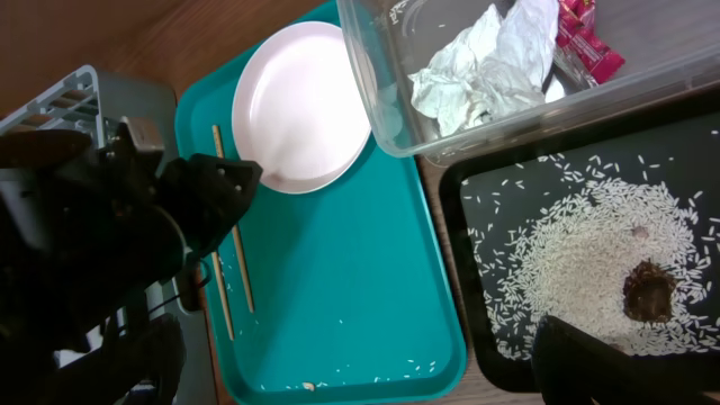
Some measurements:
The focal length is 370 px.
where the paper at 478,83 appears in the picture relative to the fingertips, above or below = above
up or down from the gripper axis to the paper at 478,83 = up
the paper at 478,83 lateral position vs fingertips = right by 0.096 m
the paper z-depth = 0.292 m
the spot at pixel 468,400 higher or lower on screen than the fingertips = lower
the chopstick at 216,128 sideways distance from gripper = left by 0.183 m
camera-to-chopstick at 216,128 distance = 0.468 m
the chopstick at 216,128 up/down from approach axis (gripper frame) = down by 0.039 m
